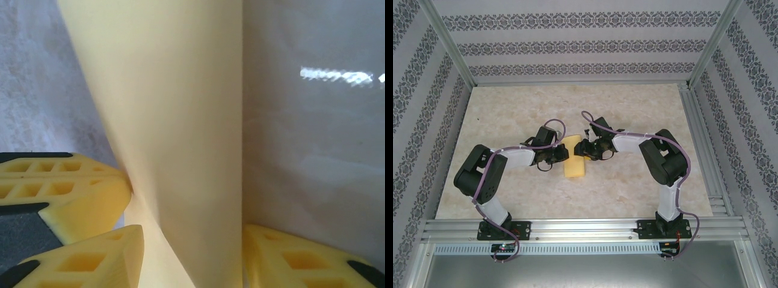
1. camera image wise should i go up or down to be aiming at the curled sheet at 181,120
up
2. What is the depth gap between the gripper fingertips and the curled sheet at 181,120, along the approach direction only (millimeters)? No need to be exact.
about 12 mm
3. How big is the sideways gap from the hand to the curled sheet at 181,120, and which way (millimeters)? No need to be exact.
left 5 mm
